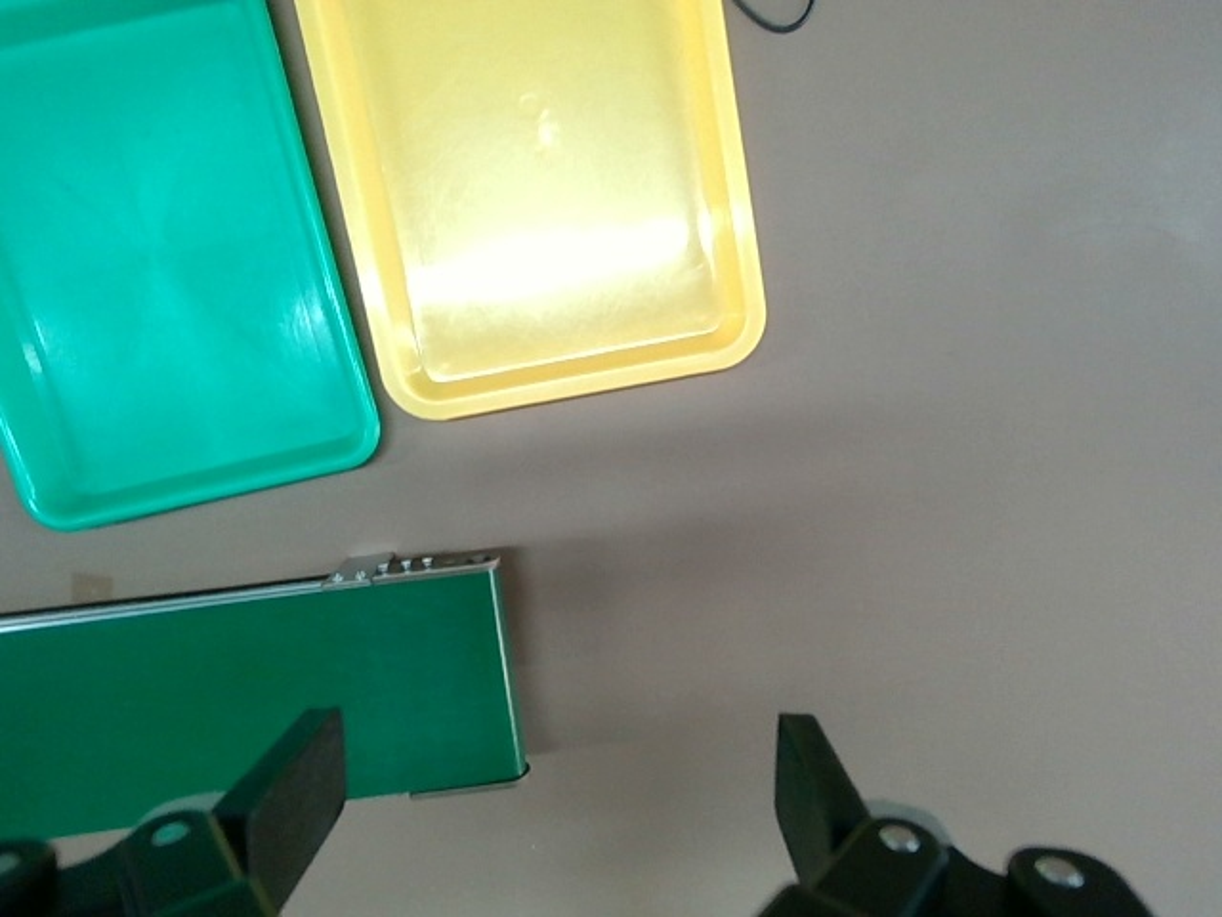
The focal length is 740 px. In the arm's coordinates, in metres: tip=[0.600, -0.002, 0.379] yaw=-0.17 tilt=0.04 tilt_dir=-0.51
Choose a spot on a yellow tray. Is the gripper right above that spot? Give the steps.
Yellow tray: pixel (541, 170)
Going straight down, the gripper lands at: (578, 477)
Error right in the image ≈ -0.023 m
Error up in the image ≈ 0.214 m
Image right, in the arm's axes = (cos(yaw), sin(yaw)) = (cos(-0.17), sin(-0.17)) = (0.986, -0.169)
Image up, in the arm's axes = (-sin(yaw), cos(yaw)) = (0.169, 0.986)
Move = error right × image right + error up × image up = -0.023 × (0.986, -0.169) + 0.214 × (0.169, 0.986) = (0.013, 0.215) m
Target = tip + move = (0.600, -0.002) + (0.013, 0.215) = (0.613, 0.213) m
Length of the move = √(0.013² + 0.215²) = 0.215 m
Lined up (within 0.02 m)? 0.215 ≥ 0.02, so no
